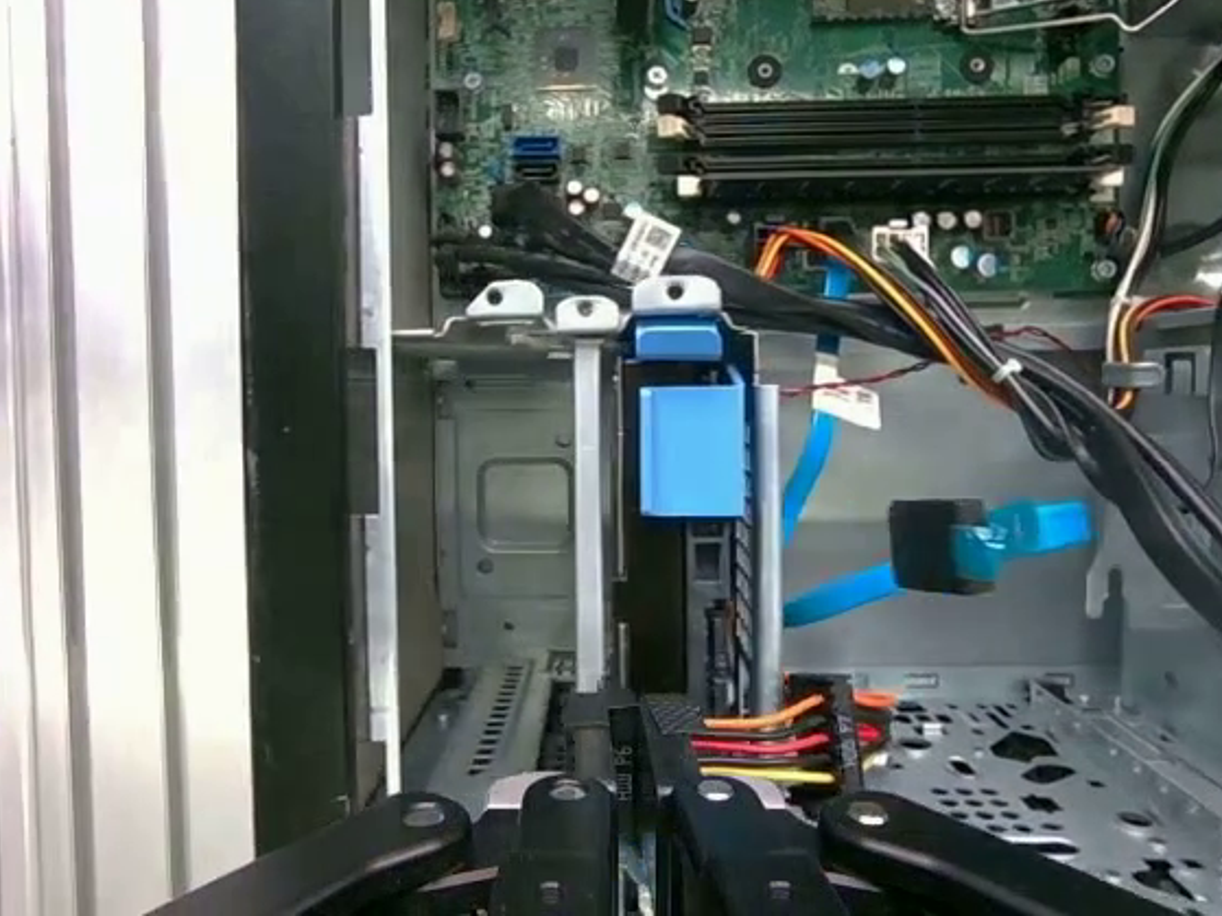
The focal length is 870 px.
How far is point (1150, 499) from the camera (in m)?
0.214
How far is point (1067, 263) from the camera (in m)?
0.306
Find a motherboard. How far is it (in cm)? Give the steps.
Location: (722, 51)
Opposite edges: (433, 79), (1120, 79)
Size in pixels = 1120 - 433 = 687 px
Real size ≈ 24.3 cm
Distance = focal length · real size / size in pixels = 870 · 24.3 / 687 = 30.8 cm
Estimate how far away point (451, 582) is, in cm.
33.1
